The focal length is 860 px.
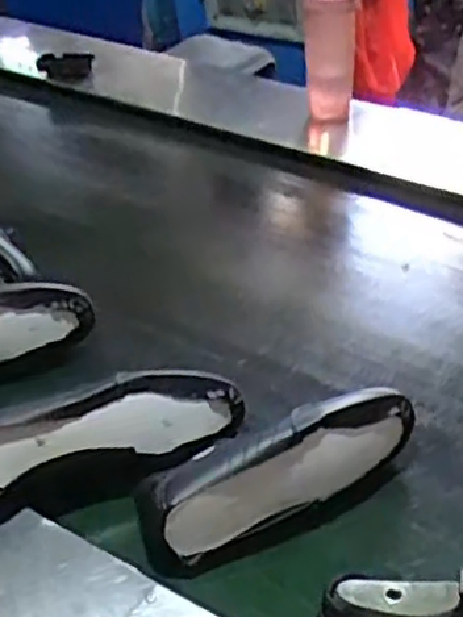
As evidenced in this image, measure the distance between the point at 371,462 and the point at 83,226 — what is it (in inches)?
35.82

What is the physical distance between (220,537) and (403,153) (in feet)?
3.183

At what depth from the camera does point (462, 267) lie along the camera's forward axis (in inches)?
45.13

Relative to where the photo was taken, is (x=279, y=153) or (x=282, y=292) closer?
(x=282, y=292)

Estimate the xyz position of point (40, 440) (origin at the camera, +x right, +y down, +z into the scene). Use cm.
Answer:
(-17.8, 12.4, 81.6)

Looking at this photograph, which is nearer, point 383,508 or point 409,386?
point 383,508

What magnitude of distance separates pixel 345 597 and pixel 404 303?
1.736 feet

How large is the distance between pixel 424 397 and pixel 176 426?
0.288 metres

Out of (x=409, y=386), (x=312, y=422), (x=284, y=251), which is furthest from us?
(x=284, y=251)

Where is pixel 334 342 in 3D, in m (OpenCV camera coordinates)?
(0.127, 0.042, 1.048)

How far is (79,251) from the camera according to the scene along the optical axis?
160.9 cm

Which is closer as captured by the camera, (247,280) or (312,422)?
(312,422)

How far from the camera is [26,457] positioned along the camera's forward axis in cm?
81.2

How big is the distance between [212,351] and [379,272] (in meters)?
0.257

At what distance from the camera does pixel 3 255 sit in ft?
3.670

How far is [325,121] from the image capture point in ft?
4.953

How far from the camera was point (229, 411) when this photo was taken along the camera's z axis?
35.07 inches

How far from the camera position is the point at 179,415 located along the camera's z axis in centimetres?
85.6

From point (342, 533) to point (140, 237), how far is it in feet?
2.890

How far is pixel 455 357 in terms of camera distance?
1.013 metres

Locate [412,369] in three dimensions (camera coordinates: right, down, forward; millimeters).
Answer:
(213, 71, 997)

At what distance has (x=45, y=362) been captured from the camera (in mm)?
1044

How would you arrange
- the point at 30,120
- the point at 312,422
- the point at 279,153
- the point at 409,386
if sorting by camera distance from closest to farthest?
the point at 312,422 → the point at 409,386 → the point at 279,153 → the point at 30,120
